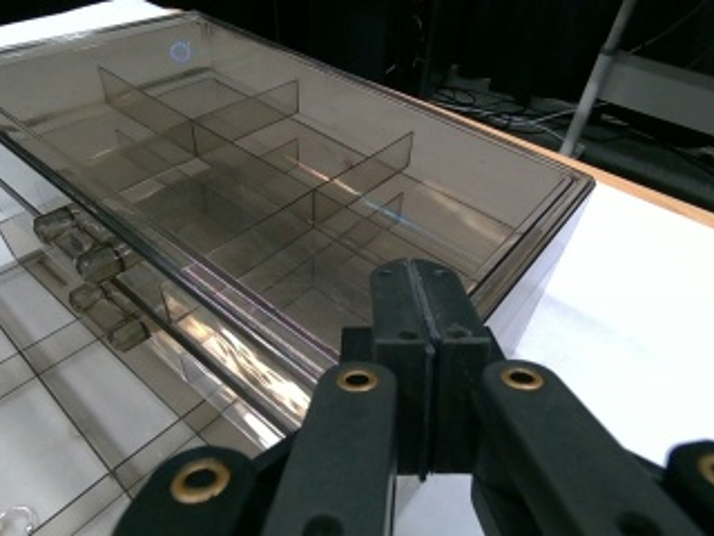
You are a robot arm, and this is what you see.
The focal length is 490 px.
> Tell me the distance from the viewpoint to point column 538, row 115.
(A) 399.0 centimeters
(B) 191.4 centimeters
B
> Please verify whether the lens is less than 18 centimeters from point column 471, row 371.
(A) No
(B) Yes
B
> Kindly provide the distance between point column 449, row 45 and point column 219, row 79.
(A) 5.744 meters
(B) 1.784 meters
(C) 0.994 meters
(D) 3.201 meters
B
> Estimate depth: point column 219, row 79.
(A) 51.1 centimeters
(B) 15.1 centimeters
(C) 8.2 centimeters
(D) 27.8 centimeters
D
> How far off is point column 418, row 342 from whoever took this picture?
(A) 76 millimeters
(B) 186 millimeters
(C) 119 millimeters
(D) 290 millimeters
A
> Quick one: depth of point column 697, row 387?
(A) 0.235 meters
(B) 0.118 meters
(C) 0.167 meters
A
